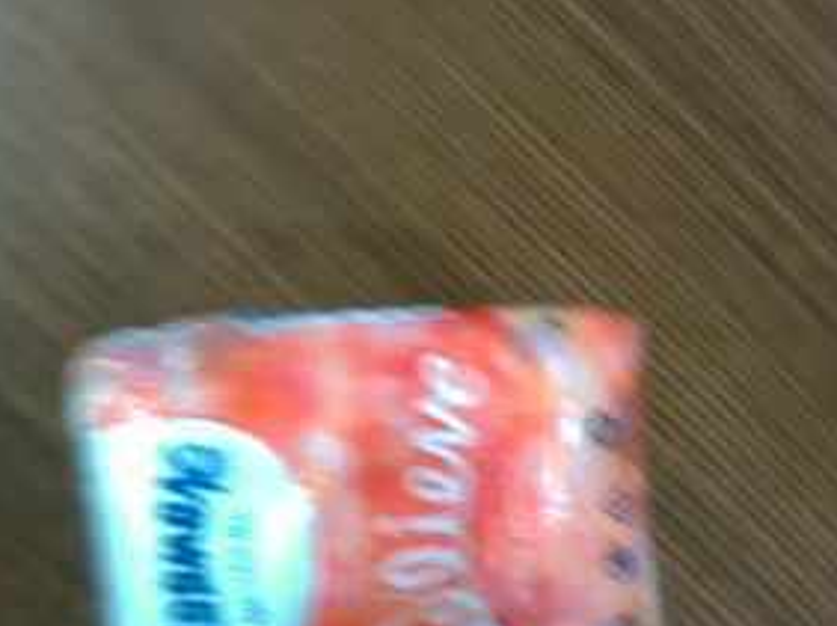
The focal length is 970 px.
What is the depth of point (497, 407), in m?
0.12
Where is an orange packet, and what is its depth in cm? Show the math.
Pixel: (360, 529)
Endpoints: (91, 562), (649, 481)
Size in pixels = √((649 - 91)² + (562 - 481)²) = 564 px
Physical size ≈ 7.2 cm
Depth = focal length · physical size / size in pixels = 970 · 7.2 / 564 = 12.4 cm
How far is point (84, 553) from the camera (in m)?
0.14
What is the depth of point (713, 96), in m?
0.17
